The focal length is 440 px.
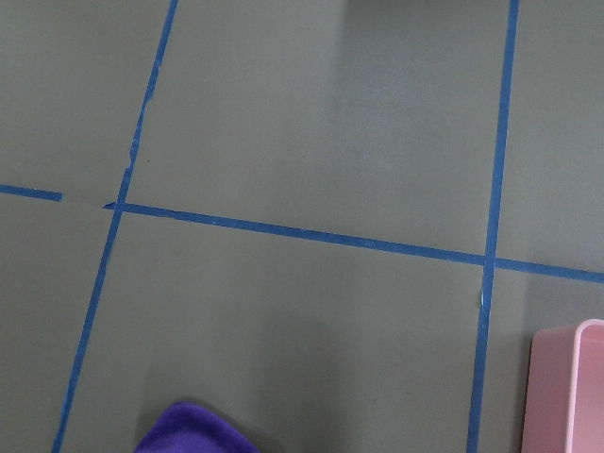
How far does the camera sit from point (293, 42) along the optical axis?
506mm

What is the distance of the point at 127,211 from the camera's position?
1.597 ft

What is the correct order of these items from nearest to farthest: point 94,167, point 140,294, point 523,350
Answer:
point 523,350 < point 140,294 < point 94,167

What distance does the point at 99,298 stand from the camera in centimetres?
47.0

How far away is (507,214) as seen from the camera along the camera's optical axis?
0.442 metres

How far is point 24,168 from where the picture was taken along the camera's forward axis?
511mm

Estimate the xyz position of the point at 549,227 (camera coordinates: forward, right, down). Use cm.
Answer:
(43.5, 24.6, 0.3)

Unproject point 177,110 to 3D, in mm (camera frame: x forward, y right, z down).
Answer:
(505, -145, -132)

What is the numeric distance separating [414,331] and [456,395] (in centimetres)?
6.9

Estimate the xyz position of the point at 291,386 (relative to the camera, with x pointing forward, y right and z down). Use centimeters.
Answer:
(43.2, -1.2, 16.0)

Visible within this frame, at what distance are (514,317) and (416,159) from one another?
184 mm

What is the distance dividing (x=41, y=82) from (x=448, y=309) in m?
0.539

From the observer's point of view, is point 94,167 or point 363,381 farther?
point 94,167

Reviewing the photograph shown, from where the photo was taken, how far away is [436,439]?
408 millimetres

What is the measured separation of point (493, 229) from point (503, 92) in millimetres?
152

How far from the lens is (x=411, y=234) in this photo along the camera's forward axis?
449mm

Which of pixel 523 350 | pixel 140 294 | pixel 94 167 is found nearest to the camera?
pixel 523 350

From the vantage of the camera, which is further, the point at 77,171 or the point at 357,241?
the point at 77,171

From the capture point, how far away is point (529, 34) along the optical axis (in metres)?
0.478

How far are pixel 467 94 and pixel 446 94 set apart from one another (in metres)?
0.022

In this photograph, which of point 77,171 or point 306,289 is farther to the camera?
point 77,171

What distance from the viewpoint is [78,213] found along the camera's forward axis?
0.492m

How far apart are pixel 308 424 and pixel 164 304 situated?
19.0cm
